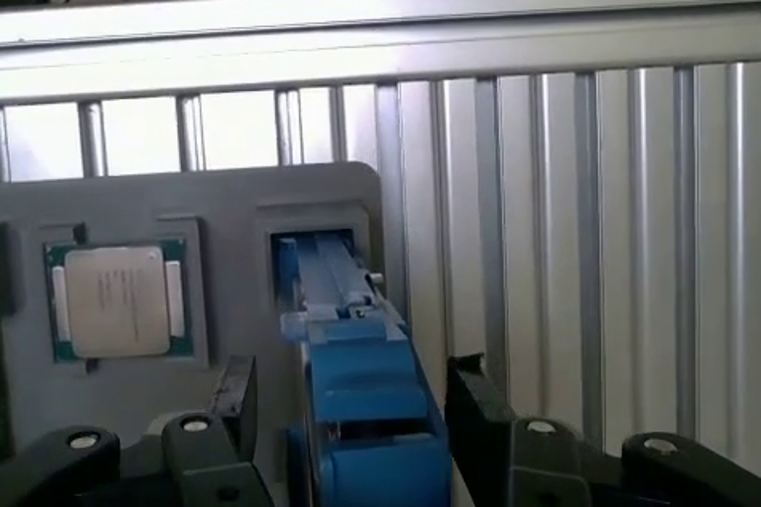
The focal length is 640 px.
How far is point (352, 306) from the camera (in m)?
0.155
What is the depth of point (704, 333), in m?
0.261
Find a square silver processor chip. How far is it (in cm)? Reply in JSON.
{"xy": [115, 283], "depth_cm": 23.7}
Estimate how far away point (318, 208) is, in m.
0.243
